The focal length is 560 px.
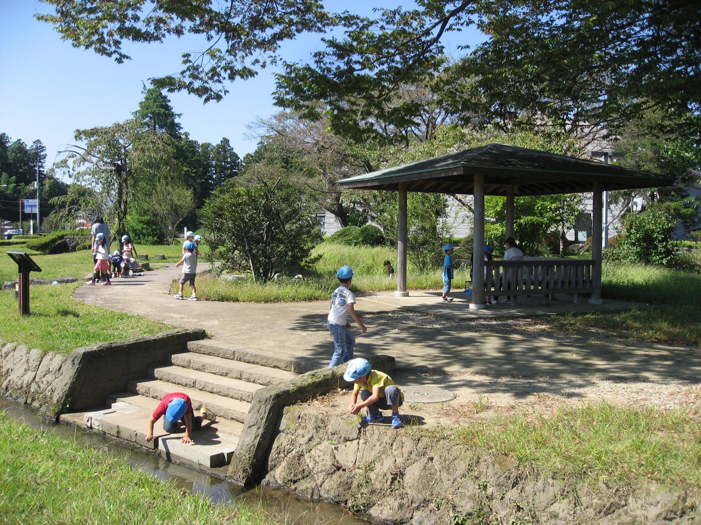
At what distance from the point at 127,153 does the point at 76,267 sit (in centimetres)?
749

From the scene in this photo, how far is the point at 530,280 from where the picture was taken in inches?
477

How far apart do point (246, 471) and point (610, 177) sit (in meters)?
9.79

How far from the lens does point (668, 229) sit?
70.5 feet

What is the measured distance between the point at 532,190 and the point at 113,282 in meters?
12.5

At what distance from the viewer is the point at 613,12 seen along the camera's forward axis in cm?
995

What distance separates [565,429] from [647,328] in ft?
19.2

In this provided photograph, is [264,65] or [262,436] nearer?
[262,436]

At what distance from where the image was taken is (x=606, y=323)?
1006 centimetres

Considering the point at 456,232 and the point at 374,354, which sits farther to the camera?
the point at 456,232

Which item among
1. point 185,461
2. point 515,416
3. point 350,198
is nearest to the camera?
point 515,416

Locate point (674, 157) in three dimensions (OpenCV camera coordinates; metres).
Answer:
(9.49, -3.08, 16.38)

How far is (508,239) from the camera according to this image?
1262cm

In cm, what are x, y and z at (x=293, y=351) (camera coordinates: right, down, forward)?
(-78, 123, 765)

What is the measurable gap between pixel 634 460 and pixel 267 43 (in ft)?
34.9

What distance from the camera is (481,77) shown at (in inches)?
526

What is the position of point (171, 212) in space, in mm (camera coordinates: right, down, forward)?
(-14617, -4107, 45688)

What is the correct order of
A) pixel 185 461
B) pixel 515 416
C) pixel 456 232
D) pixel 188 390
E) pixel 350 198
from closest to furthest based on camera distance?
1. pixel 515 416
2. pixel 185 461
3. pixel 188 390
4. pixel 350 198
5. pixel 456 232

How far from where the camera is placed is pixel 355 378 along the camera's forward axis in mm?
5090

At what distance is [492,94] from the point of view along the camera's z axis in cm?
1257

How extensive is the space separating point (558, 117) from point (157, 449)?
440 inches

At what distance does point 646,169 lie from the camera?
2533cm

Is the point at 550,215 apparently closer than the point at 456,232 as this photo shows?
Yes
